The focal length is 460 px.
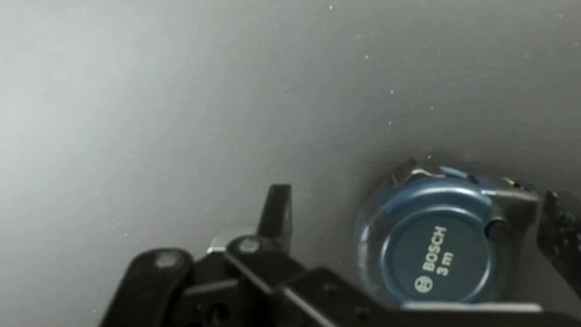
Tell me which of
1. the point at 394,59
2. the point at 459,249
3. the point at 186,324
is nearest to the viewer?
the point at 186,324

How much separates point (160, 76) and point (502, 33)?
142mm

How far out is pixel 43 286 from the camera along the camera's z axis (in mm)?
238

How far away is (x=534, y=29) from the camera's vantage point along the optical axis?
17.2 centimetres

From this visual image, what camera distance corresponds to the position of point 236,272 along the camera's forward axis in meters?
0.11

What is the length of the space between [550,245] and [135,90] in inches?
6.86

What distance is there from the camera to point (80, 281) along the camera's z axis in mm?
234

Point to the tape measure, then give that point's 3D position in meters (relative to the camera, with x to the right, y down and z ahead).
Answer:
(436,254), at (0.053, 0.033, 0.166)

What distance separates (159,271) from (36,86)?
0.15 metres

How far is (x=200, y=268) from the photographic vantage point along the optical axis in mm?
116

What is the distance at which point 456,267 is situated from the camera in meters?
0.17

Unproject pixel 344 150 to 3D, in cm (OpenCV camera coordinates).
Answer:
(2.3, -0.6, 19.6)

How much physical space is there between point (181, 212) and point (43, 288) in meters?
0.08

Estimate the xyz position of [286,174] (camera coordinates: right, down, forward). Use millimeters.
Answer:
(-1, 5, 203)

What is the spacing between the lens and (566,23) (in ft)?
0.56

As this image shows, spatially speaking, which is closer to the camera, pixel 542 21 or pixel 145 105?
pixel 542 21

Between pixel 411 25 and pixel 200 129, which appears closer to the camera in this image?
pixel 411 25

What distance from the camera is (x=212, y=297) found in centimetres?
11.5
